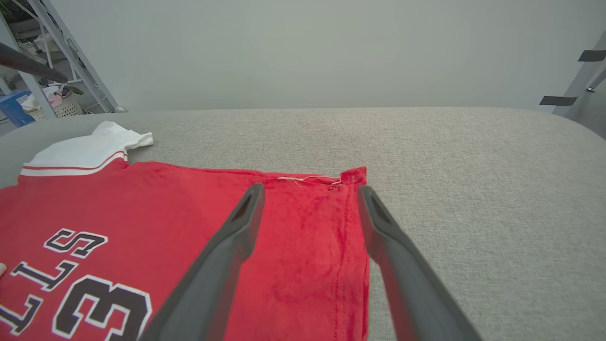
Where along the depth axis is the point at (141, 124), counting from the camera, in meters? 0.377 meters
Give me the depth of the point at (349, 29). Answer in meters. 0.450 meters
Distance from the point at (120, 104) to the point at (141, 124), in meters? 0.514 meters
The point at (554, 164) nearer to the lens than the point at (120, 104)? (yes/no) yes
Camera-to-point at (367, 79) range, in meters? 0.510 meters
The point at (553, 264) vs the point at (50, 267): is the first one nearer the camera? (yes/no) yes
